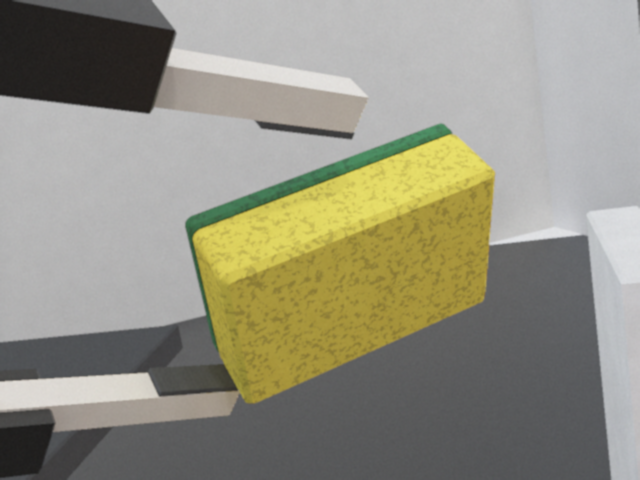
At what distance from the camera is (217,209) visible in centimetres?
26.3

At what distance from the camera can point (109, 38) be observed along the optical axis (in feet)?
0.615

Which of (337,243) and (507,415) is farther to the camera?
(507,415)

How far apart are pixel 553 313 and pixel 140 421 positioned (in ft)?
10.144

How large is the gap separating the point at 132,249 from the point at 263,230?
3599 millimetres

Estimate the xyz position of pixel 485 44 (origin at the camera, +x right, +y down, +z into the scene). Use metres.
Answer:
(0.777, -0.918, 4.145)

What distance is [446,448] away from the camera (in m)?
2.352

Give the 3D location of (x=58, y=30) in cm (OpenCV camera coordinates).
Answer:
(-5.4, -4.3, 18.1)

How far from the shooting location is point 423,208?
0.857 ft

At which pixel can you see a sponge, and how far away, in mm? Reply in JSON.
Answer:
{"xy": [343, 258], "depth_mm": 258}

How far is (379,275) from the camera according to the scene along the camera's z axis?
0.271 m

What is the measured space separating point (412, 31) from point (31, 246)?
75.59 inches

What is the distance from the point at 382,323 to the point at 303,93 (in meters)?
0.091

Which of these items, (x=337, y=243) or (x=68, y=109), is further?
(x=68, y=109)

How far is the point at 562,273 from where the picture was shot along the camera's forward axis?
12.043ft

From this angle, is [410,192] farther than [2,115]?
No

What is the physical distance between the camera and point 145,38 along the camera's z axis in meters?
0.191

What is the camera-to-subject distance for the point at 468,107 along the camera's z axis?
13.681ft
